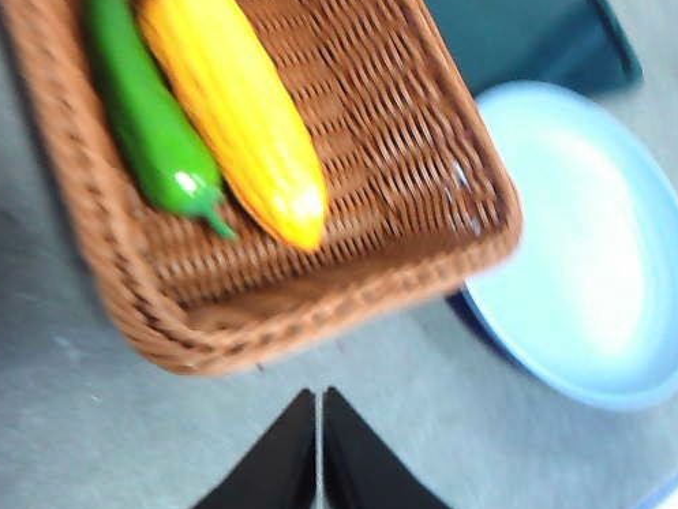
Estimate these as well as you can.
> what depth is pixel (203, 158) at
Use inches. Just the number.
10.5
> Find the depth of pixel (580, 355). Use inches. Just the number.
14.8
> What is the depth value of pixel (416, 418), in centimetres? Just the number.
31.6
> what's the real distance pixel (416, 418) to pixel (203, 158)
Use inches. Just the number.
6.5
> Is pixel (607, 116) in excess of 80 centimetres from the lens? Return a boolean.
False
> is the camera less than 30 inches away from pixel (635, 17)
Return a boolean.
True
